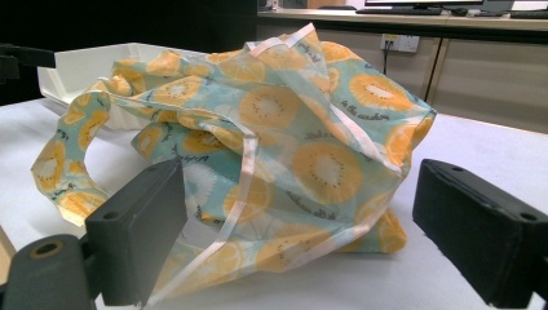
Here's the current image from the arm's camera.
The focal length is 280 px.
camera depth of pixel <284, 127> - 18.5 cm
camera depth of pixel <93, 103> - 23.2 cm
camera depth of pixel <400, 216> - 25.3 cm
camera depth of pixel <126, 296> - 6.6 cm
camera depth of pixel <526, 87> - 120.5 cm
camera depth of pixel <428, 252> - 21.7 cm
